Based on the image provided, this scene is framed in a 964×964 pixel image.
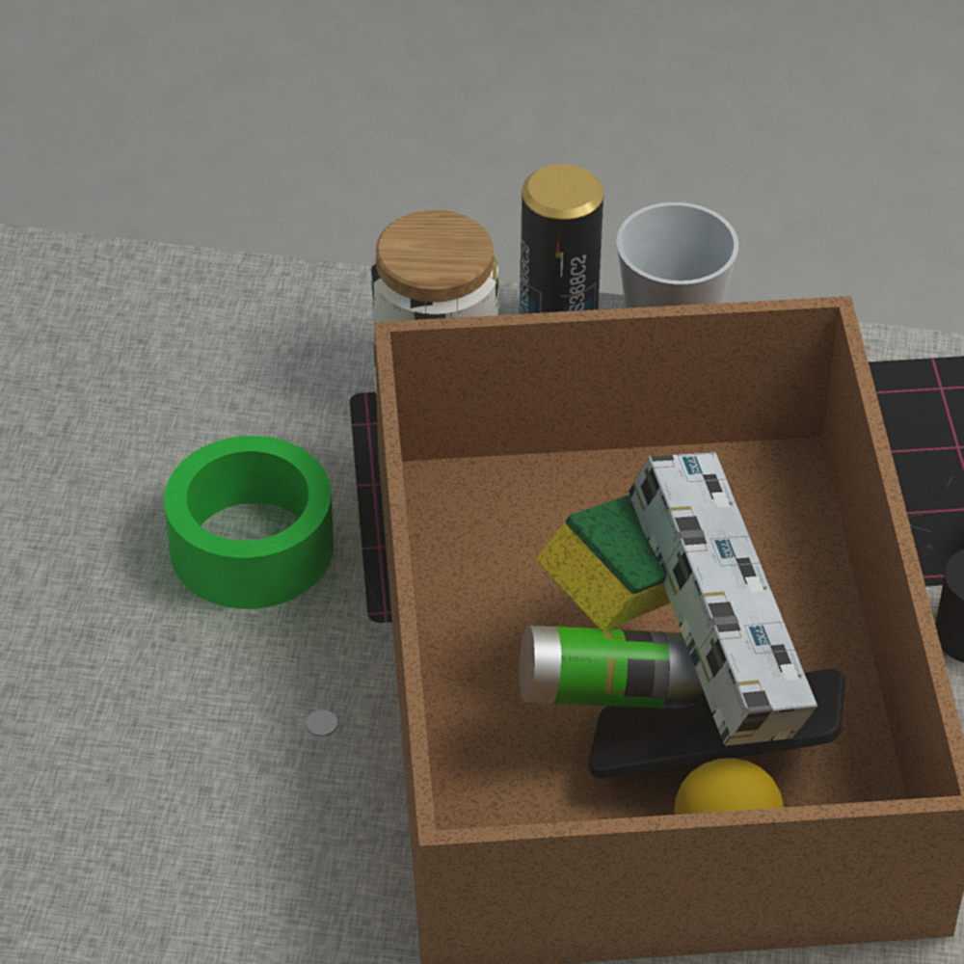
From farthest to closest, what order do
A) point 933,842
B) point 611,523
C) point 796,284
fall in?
point 796,284 > point 611,523 > point 933,842

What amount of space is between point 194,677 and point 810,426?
17.25 inches

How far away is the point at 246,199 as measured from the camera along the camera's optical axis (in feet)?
10.100

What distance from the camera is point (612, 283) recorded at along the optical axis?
2989mm

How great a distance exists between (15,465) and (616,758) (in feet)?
1.527

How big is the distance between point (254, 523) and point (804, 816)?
46.4cm

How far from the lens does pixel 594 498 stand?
1.823 meters

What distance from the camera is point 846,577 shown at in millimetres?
1778

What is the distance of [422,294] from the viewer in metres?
1.779

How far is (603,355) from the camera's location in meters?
1.790

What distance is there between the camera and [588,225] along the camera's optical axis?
6.001ft

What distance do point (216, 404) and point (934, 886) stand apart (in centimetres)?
60.0

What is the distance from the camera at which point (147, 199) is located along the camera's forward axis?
10.097ft

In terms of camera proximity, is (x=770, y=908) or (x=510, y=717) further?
(x=510, y=717)

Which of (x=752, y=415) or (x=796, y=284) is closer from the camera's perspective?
(x=752, y=415)

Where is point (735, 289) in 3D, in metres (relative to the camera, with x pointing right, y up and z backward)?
(0.266, 0.202, -2.984)

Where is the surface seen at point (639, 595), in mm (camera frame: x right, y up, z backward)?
(90, -65, -1624)
